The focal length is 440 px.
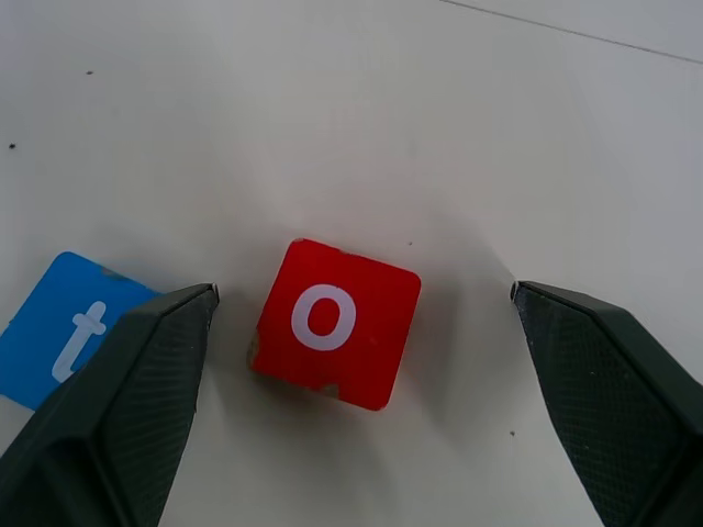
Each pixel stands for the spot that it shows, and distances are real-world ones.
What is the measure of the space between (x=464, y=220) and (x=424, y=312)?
0.096ft

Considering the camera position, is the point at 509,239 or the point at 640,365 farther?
the point at 509,239

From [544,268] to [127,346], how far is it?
10.1cm

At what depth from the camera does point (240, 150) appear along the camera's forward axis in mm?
129

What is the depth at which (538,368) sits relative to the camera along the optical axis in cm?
9.0

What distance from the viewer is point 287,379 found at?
95mm

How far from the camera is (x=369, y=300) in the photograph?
10.0 cm

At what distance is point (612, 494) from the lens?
67 mm

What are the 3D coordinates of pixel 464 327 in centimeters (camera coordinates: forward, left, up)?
(11.1, -3.0, -1.7)

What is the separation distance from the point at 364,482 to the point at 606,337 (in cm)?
6.3

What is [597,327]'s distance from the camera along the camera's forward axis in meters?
0.070

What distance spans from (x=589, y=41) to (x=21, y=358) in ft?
0.621

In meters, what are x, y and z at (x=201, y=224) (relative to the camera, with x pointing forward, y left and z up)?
(0.120, 0.040, 0.011)

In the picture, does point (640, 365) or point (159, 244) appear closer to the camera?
point (640, 365)

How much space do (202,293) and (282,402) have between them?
0.115 feet

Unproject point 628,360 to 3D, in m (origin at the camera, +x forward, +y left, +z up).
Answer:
(0.064, -0.042, -0.014)

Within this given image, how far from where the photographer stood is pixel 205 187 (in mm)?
124

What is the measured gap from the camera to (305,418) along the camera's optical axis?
10.5 cm

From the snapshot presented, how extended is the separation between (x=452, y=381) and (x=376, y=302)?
2.9 centimetres

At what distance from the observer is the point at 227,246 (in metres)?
0.118

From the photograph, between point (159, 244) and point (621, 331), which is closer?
point (621, 331)
